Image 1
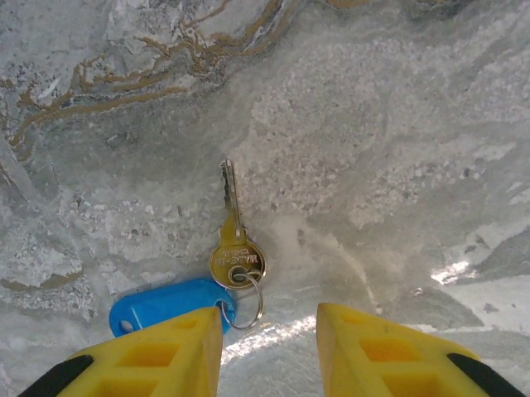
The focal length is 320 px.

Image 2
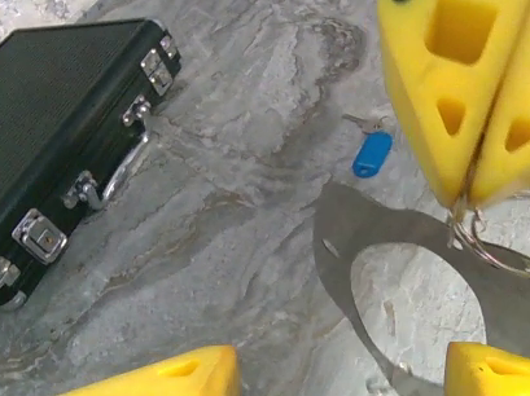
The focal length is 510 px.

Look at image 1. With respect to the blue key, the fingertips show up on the right side of the frame.
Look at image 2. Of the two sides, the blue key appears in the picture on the right.
